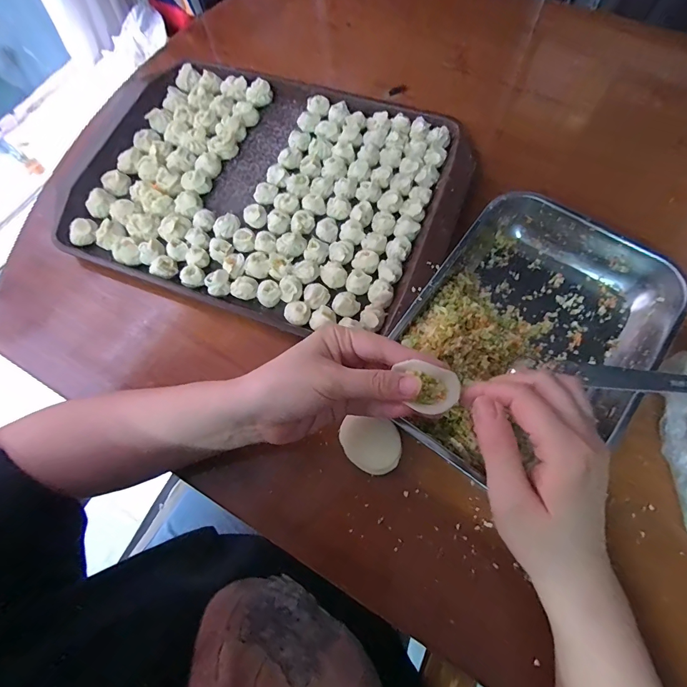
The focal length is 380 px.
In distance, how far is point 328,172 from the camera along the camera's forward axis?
0.411 m

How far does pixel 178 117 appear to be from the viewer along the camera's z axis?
45.4cm

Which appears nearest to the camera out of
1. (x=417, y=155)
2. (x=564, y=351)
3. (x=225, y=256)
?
(x=564, y=351)

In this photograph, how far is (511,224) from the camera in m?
0.377

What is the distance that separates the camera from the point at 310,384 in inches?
9.76

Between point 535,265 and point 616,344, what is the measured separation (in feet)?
0.337

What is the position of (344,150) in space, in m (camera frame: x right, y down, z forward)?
(0.001, -0.216, 0.421)

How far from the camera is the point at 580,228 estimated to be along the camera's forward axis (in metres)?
0.352

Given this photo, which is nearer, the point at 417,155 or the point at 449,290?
the point at 449,290

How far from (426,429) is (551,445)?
0.113 metres

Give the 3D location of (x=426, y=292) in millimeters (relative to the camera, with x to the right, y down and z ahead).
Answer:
(73, -45, 331)

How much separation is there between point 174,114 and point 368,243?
0.982 ft

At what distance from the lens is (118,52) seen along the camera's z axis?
3.310ft

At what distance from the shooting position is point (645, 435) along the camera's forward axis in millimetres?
315

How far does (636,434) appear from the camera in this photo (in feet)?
1.040

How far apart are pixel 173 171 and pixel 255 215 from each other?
116 mm

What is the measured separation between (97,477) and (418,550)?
26.2 centimetres

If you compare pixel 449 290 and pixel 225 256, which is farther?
pixel 225 256

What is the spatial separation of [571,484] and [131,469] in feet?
1.013

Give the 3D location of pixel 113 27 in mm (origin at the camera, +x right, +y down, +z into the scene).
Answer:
(-684, -941, 1123)

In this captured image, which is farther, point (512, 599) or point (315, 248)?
point (315, 248)

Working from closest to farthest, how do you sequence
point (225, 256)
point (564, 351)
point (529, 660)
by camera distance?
point (529, 660) < point (564, 351) < point (225, 256)

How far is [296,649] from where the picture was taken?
0.276 meters
